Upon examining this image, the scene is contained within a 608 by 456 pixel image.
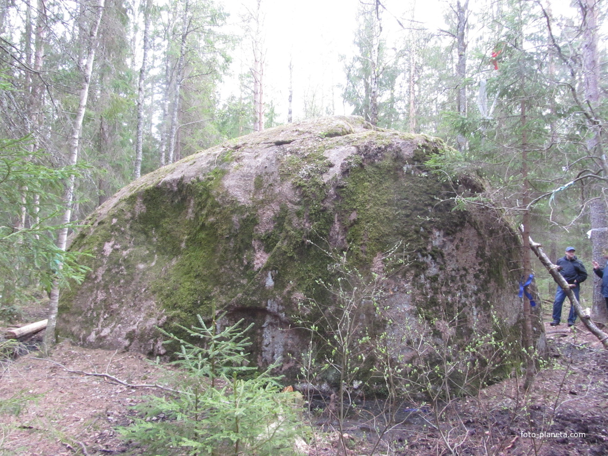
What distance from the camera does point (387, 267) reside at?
4715 mm

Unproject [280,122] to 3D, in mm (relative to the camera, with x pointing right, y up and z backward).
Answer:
(-1593, 7316, -24000)

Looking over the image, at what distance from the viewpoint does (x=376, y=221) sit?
4980 mm

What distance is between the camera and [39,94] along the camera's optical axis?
7199mm

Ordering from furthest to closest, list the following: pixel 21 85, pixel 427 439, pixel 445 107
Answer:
pixel 445 107 > pixel 21 85 > pixel 427 439

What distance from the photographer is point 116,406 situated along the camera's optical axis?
4.09 metres

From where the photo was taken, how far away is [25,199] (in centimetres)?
283

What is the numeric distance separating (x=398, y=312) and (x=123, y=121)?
12.1 metres

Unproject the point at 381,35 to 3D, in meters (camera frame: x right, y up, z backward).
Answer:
(2.73, 6.79, -12.27)

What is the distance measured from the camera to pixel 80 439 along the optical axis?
333cm

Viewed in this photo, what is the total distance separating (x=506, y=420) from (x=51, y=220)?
1039 cm

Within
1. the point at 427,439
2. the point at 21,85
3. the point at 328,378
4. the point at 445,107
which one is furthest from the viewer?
the point at 445,107

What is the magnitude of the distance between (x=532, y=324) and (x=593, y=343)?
213 cm

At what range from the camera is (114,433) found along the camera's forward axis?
3.45m

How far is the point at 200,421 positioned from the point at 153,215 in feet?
16.4

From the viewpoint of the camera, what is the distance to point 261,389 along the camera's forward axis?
7.38 feet

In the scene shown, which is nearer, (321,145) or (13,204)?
(13,204)

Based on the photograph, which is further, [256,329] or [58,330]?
[58,330]

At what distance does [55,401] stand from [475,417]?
4824 mm

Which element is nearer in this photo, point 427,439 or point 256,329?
point 427,439

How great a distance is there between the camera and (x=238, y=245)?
5.41 meters

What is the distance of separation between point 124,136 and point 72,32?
23.5 feet

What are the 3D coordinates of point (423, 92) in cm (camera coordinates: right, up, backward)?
(657, 750, -1917)
